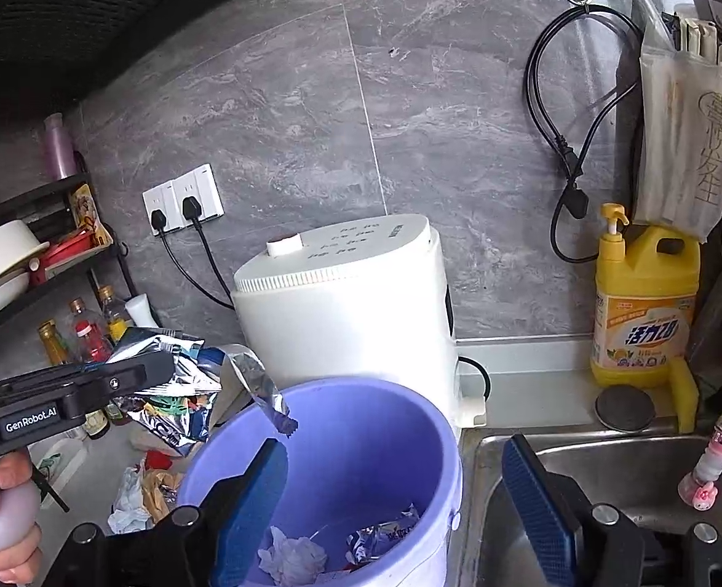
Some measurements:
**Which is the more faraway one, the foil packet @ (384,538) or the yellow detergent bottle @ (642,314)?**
The yellow detergent bottle.

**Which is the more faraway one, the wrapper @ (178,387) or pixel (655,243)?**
Pixel (655,243).

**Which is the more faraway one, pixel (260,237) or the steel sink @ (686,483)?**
Pixel (260,237).

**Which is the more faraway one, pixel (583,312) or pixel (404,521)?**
Pixel (583,312).

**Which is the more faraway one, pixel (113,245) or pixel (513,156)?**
Pixel (113,245).

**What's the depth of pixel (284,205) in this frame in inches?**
Around 21.4 in.

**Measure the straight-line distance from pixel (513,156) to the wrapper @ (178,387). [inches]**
Around 17.1 in.

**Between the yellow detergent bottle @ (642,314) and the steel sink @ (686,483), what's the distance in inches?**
Around 8.3 in.

